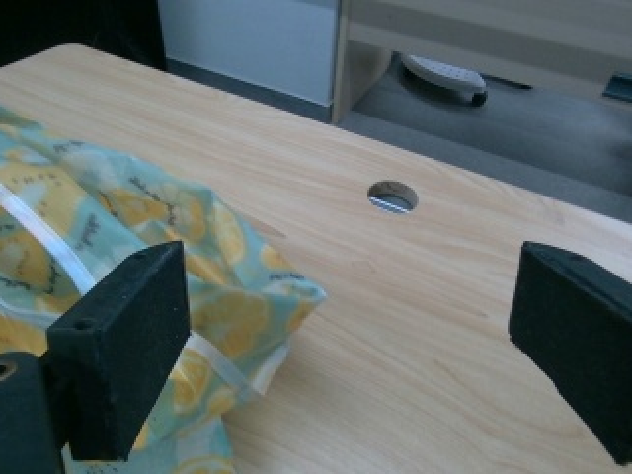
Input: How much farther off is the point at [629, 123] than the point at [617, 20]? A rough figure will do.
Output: 0.67 metres
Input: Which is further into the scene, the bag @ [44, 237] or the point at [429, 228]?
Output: The point at [429, 228]
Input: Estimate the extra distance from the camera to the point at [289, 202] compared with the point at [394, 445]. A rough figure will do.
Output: 0.15 metres
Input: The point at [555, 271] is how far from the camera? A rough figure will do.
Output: 0.08 metres
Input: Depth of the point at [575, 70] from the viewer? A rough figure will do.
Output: 1.16 metres
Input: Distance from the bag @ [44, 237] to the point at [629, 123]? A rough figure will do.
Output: 2.12 metres
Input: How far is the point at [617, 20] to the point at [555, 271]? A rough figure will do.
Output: 1.31 metres
